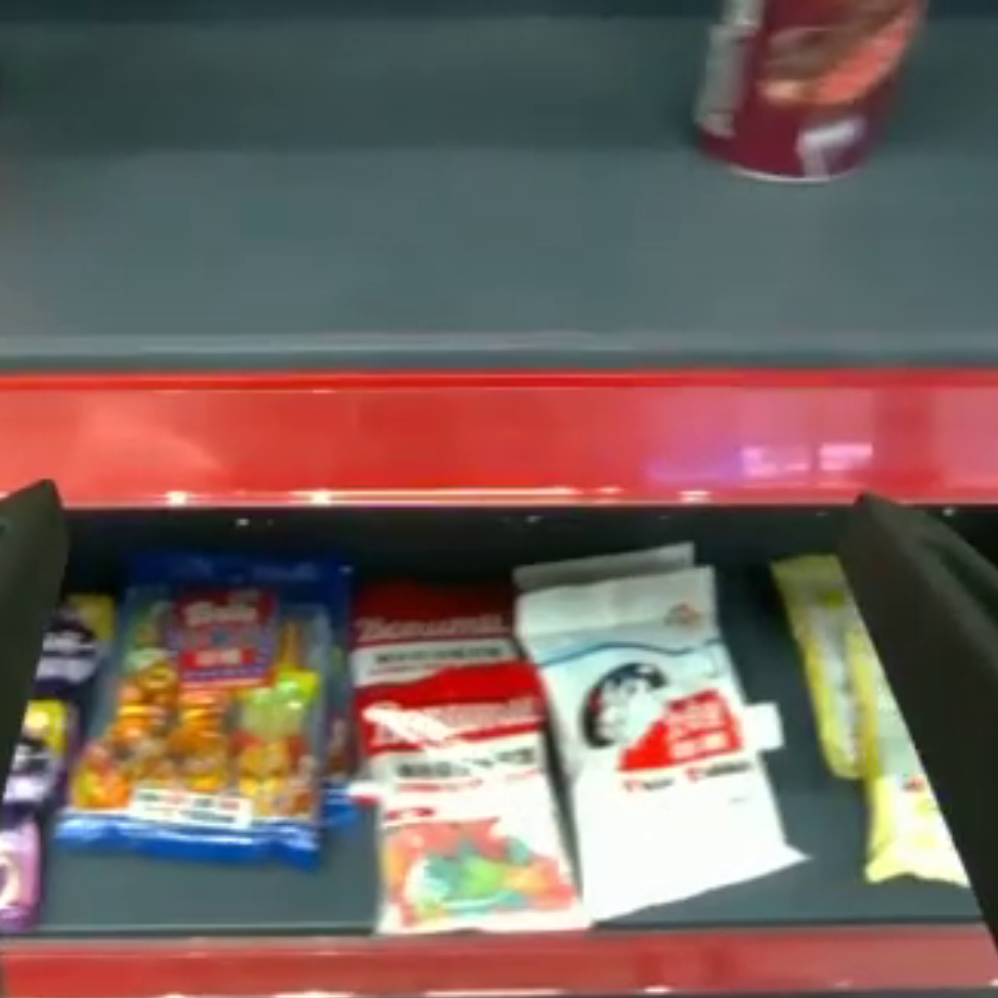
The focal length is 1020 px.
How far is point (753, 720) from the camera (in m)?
0.659
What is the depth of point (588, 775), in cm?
63.1
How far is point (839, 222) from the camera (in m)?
0.348
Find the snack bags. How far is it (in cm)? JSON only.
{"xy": [422, 753], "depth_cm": 63.6}
